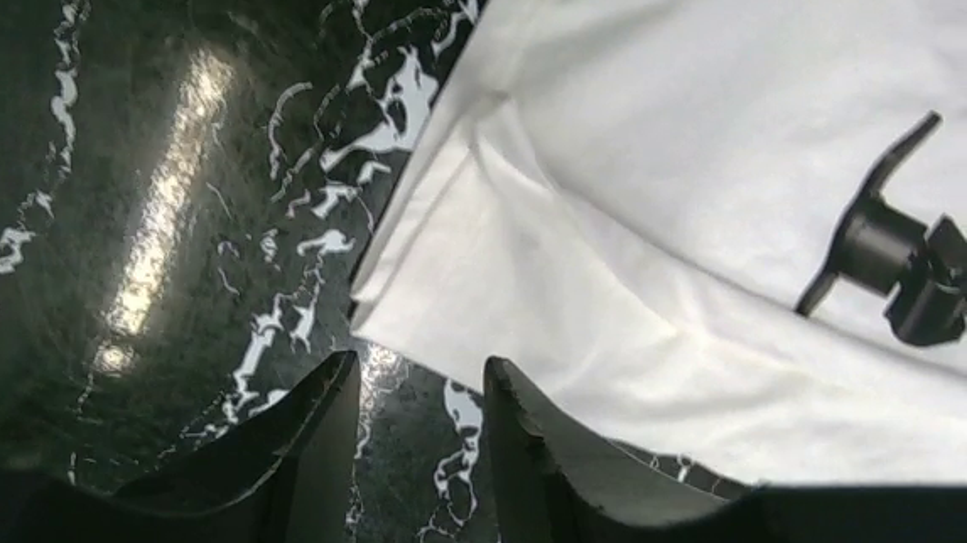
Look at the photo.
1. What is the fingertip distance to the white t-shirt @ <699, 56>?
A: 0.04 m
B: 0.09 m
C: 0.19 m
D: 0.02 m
C
